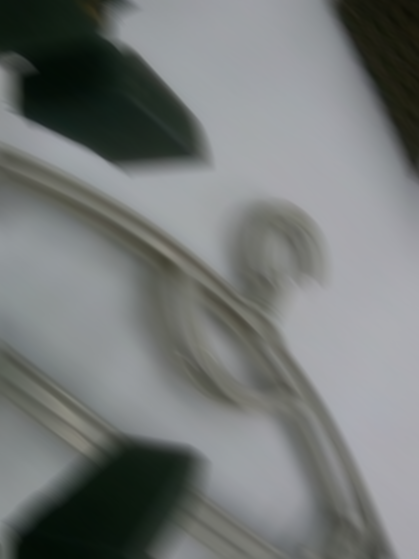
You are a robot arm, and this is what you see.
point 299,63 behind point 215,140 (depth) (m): 0.050
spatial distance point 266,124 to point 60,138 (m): 0.147
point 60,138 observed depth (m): 0.188
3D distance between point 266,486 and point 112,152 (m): 0.234
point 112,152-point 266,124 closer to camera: point 112,152
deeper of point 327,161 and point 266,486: point 327,161
